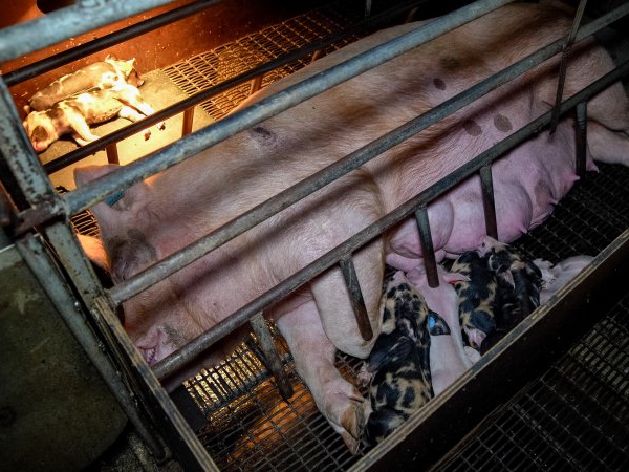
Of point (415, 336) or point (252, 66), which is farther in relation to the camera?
point (252, 66)

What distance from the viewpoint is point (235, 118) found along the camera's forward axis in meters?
1.28

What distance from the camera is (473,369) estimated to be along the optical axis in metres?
1.64

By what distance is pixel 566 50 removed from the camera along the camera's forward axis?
6.72 ft

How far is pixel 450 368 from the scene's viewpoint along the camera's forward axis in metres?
2.46

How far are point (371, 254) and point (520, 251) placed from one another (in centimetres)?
105

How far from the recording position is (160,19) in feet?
7.94

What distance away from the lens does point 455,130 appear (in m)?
2.76

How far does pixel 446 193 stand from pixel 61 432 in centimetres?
203

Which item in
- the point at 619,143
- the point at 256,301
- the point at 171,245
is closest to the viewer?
the point at 256,301

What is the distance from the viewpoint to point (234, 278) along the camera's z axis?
7.55 feet

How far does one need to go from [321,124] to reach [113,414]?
157 cm

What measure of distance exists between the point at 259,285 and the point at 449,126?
130cm

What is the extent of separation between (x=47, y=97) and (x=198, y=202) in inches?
89.6

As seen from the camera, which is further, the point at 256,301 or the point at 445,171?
the point at 445,171

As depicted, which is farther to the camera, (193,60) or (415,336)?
(193,60)

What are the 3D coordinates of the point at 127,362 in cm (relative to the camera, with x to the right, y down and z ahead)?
(-61, 41, 172)

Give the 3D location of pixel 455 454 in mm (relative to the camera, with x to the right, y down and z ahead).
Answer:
(630, 977, 2319)

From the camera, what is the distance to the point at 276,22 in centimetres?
451

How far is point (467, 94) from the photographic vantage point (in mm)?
1801

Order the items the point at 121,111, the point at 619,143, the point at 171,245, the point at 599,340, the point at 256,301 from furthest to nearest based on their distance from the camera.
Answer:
the point at 121,111, the point at 619,143, the point at 599,340, the point at 171,245, the point at 256,301

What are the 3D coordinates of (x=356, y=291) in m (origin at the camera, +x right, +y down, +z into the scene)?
(0.18, 0.23, 2.22)

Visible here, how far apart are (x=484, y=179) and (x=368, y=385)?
1.13 metres
